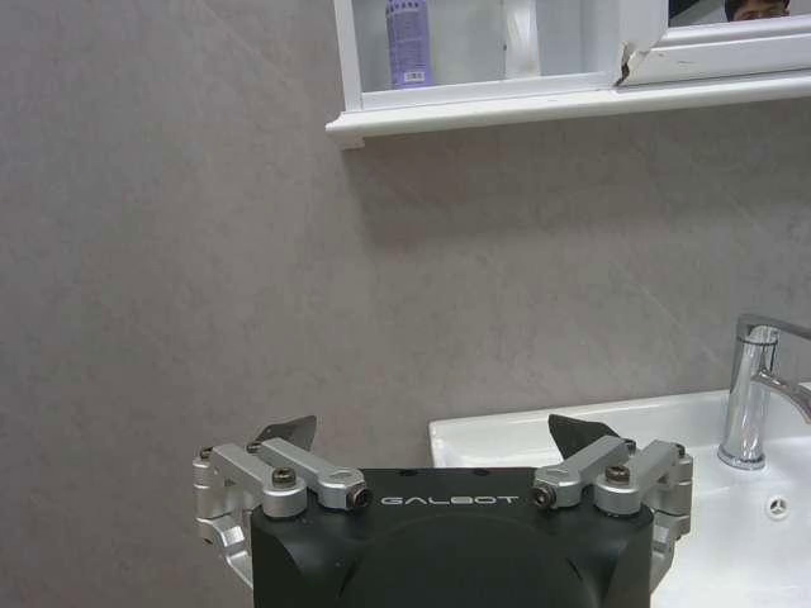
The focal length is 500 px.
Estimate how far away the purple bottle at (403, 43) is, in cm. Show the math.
Actual span ≈ 4.1 cm
Edge pixels: (389, 45), (428, 42)
Span in pixels = √((428 - 389)² + (45 - 42)²) = 39 px
Depth = focal length × actual span / span in pixels = 500 × 4.1 / 39 = 52.6 cm
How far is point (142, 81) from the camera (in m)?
0.59
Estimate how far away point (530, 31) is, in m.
0.51
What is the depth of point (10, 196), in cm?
61.3
